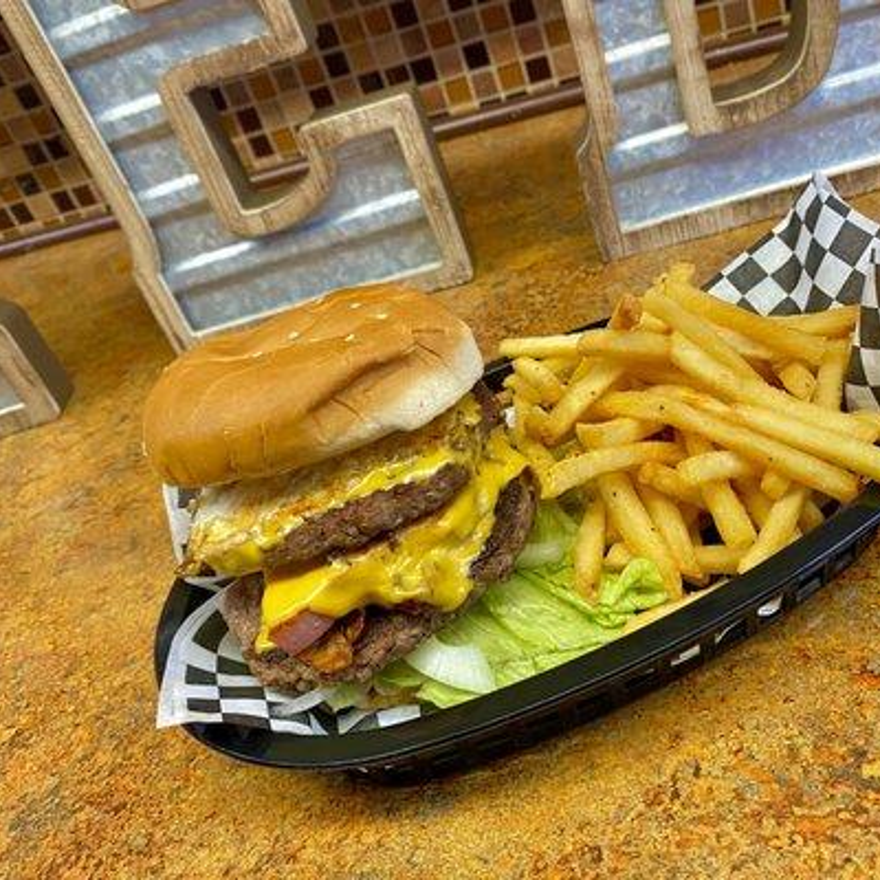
Operator: i need the depth for the shredded lettuce @ (x=524, y=621)
I need it in mm. Leave out the unit.
Robot: 466
Operator: i need the depth for the beef patty @ (x=377, y=623)
I need it in mm. Leave out the unit.
Robot: 444
Operator: i need the depth for pixel (x=502, y=716)
I need it in mm. Leave out the unit.
Robot: 404
